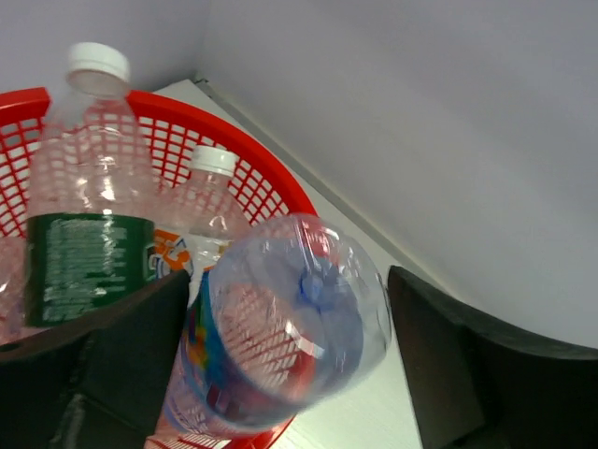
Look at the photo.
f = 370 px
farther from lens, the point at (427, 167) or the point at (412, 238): the point at (412, 238)
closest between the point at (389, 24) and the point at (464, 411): the point at (464, 411)
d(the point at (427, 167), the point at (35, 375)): 52.6cm
